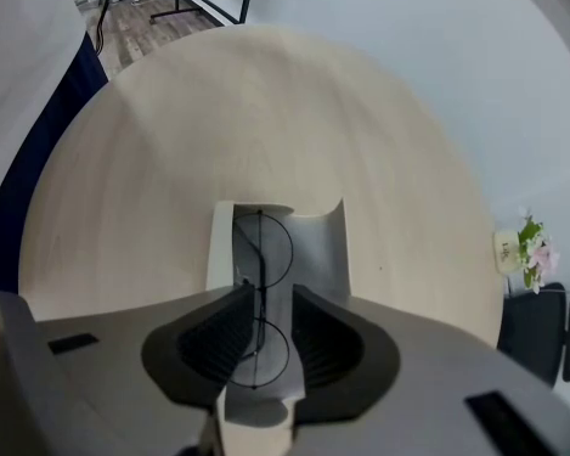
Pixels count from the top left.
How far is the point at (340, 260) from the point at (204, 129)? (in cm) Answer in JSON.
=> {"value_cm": 17.9}
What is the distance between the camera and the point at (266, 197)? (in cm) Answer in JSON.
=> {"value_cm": 15.8}
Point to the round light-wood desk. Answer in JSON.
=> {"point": [243, 103]}
